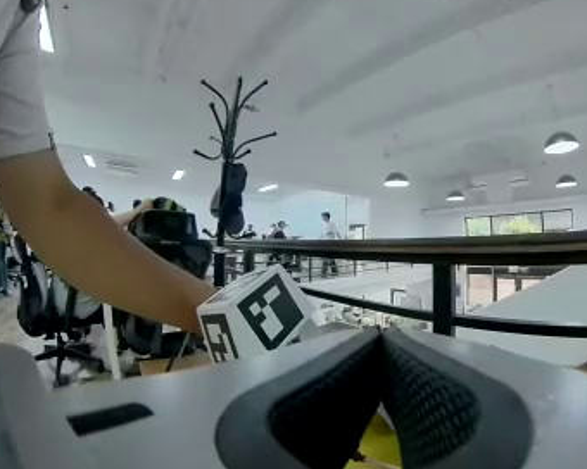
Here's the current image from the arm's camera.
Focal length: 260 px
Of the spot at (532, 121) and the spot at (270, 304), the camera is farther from the spot at (532, 121).
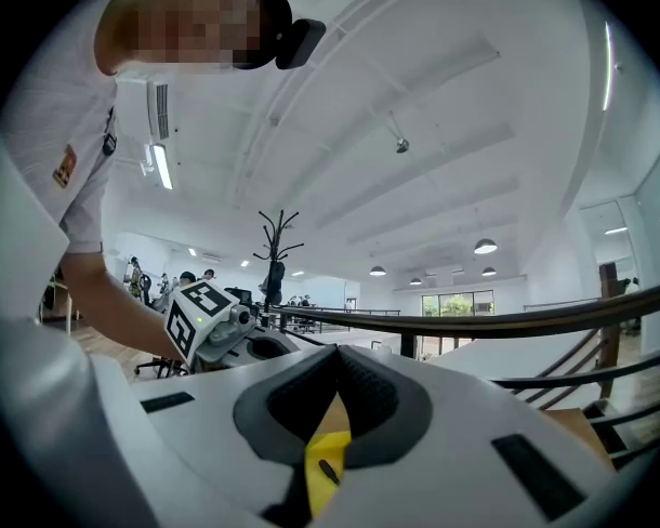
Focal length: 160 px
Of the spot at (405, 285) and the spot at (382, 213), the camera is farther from the spot at (405, 285).
